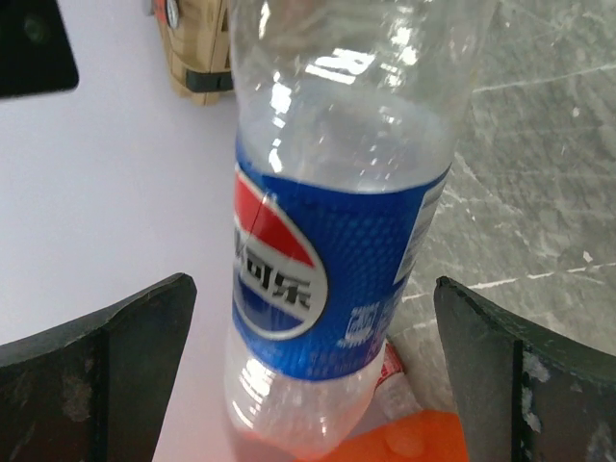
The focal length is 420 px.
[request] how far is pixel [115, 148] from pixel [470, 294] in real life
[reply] About 0.669 m.
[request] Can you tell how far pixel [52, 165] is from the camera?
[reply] About 0.637 m.
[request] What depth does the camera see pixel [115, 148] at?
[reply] About 0.668 m.
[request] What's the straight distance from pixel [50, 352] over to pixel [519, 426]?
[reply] About 0.092 m.
